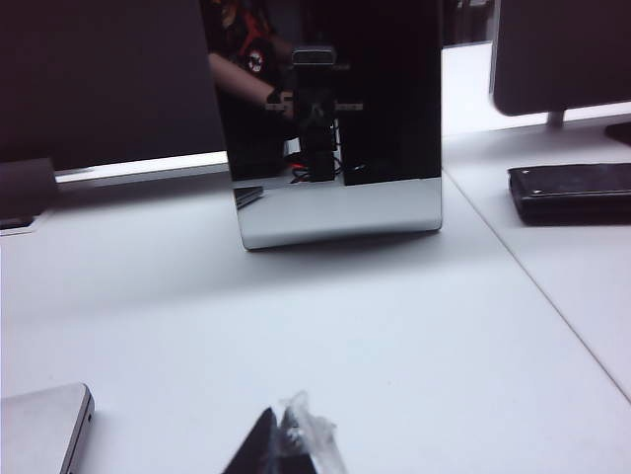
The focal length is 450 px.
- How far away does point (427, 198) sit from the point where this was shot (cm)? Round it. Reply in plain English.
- Point (427, 198) is at a depth of 42 cm.
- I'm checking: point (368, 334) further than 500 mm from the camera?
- No.
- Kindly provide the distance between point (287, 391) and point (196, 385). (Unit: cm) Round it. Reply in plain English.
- The Euclidean distance from point (287, 391) to point (196, 385) measures 6 cm.
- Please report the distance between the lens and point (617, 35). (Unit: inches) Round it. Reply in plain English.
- Point (617, 35) appears at a camera distance of 23 in.
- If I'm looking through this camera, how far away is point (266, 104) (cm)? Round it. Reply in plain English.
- The camera is separated from point (266, 104) by 38 cm.
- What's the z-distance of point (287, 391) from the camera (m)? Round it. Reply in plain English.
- From the lens, point (287, 391) is about 0.29 m away.
